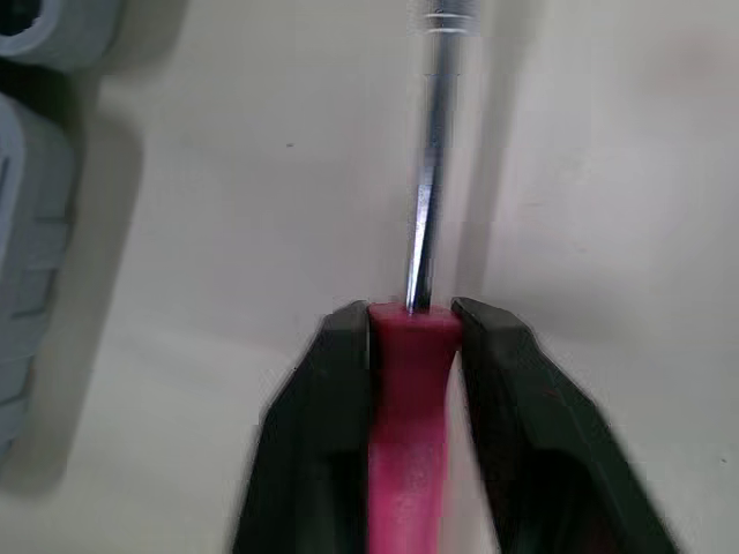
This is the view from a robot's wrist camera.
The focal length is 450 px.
How far is the pink-handled screwdriver at (411, 427) from me, looking through this camera?
A. 5 centimeters
B. 9 centimeters
C. 2 centimeters
B.
From the camera, how far is the surface at (113, 103)?
A. 6 centimeters
B. 12 centimeters
B.
What's the distance between the surface at (57, 68) and the surface at (510, 80)?
A. 20 centimeters
B. 11 centimeters
B.
what depth is the surface at (562, 323) at
A. 10 centimeters
B. 6 centimeters
A.
Quick one: depth of the surface at (633, 300)?
A. 4 centimeters
B. 10 centimeters
C. 6 centimeters
B.
